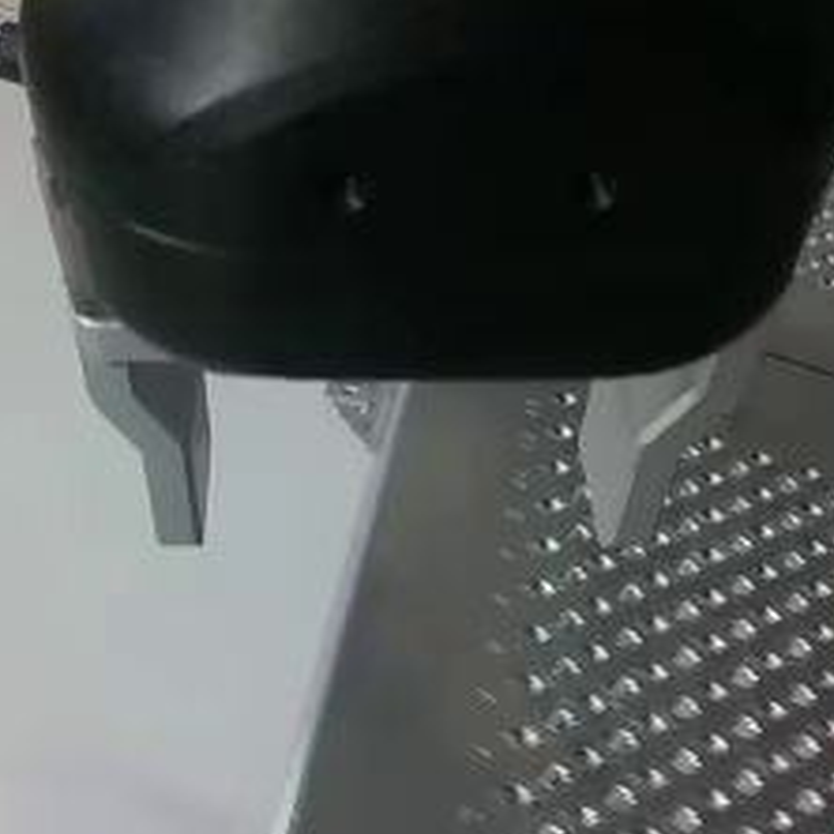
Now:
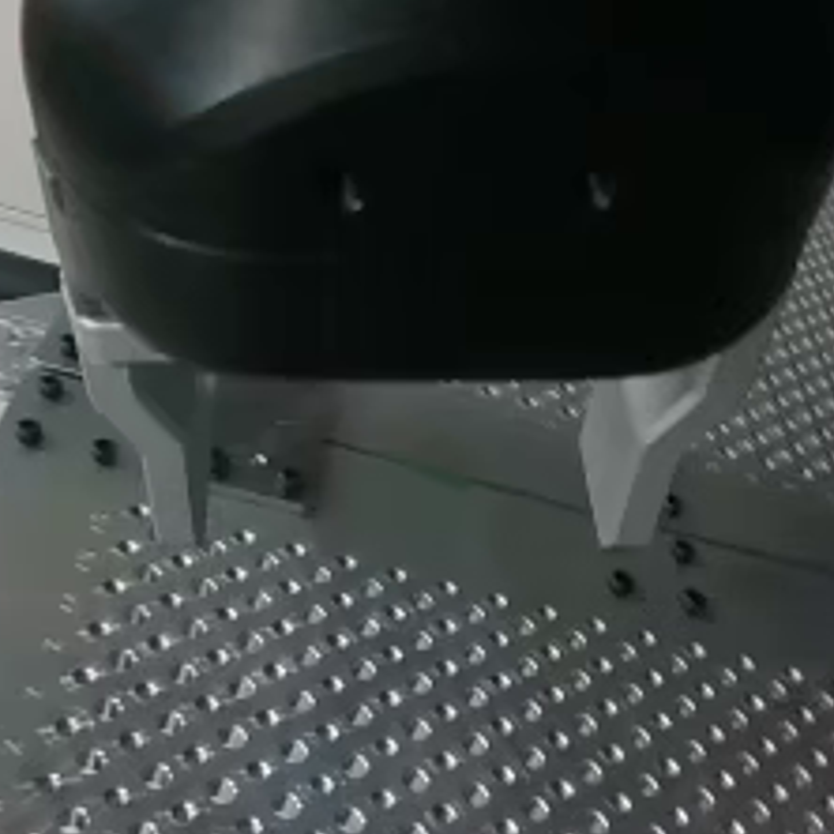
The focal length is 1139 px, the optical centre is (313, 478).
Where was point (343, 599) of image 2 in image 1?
[763, 493]
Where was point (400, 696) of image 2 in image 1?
[826, 586]
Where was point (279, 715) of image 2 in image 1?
[720, 594]
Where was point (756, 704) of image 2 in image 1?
out of view
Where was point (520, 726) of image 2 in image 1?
out of view
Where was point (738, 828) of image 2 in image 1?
out of view
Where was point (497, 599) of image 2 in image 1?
out of view
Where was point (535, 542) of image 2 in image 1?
out of view
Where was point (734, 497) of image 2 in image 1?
out of view
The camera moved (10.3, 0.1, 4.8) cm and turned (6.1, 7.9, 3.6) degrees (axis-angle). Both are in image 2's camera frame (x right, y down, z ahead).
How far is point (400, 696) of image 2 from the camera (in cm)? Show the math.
Same point in image 1: (826, 586)
Lens distortion: small
Corrected for the turn = (826, 586) rotated by (-6.1, -7.9, -3.6) degrees = (662, 675)
Disparity in x = 662 − 400 = 262 px
Pixels from centre = 662 − 313 = 349 px
Depth = (focal length × move right − pixels from centre × move ahead) / disparity = (1139 × 10.3 − 349 × 4.8) / 262 = (11731.7 − 1675.2) / 262 = 10056.5 / 262 = 38.4 cm
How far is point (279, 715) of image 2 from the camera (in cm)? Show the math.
Same point in image 1: (720, 594)
Lens distortion: small
Corrected for the turn = (720, 594) rotated by (-6.1, -7.9, -3.6) degrees = (565, 691)
Disparity in x = 565 − 279 = 286 px
Pixels from centre = 565 − 313 = 252 px
Depth = (focal length × move right − pixels from centre × move ahead) / disparity = (1139 × 10.3 − 252 × 4.8) / 286 = (11731.7 − 1209.6) / 286 = 10522.1 / 286 = 36.8 cm
